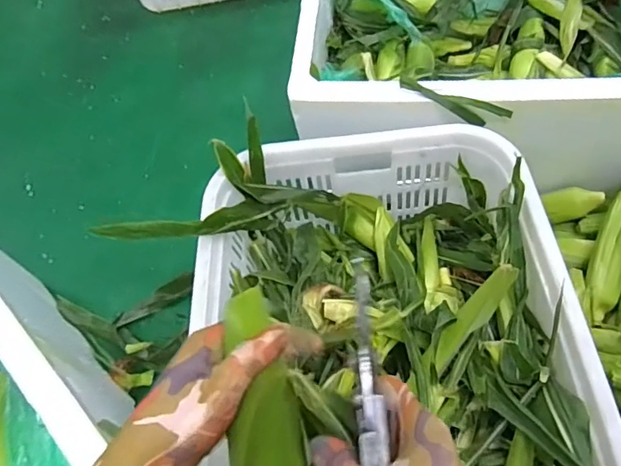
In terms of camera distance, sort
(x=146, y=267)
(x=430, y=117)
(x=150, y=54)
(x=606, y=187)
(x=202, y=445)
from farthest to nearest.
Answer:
1. (x=150, y=54)
2. (x=146, y=267)
3. (x=606, y=187)
4. (x=430, y=117)
5. (x=202, y=445)

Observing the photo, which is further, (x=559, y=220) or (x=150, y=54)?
(x=150, y=54)

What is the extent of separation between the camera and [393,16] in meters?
0.941

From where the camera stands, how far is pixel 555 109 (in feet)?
2.297

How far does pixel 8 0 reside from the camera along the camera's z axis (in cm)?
159.8

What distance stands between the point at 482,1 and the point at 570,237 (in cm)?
53.5

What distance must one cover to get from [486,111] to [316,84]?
258 millimetres

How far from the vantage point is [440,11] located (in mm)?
986

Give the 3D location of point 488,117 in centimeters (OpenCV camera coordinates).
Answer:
(26.7, -17.3, 72.7)

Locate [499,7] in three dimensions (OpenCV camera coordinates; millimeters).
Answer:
(401, -478, 1012)

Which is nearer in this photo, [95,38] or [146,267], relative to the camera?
[146,267]

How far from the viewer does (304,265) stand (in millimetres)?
757

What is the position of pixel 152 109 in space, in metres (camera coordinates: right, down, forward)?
(-0.362, -0.293, 1.231)

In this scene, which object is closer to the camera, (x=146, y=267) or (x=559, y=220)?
(x=559, y=220)

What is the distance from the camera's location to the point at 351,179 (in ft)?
2.482

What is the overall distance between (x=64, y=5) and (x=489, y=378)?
156.7 cm

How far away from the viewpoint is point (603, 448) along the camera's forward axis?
0.480 m

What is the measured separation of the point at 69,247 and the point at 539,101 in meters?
0.882

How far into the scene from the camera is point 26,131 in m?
1.268

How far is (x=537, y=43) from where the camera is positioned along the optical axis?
90.0 centimetres

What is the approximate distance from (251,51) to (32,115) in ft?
1.756

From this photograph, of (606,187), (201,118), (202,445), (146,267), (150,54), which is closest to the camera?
(202,445)

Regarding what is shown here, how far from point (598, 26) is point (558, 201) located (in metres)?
0.340
